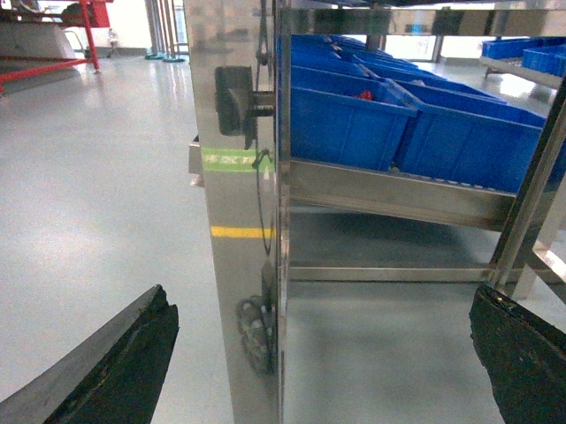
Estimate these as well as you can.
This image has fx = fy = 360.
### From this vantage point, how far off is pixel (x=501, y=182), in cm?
Approximately 91.0 cm.

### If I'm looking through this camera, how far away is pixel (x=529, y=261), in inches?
Roughly 31.0 in.

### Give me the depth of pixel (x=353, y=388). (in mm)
702 mm, roughly.

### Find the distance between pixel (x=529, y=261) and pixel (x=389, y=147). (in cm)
40.2 cm

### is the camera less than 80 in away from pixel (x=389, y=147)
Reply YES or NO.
YES.

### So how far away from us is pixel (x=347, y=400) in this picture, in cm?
About 67.9 cm from the camera.

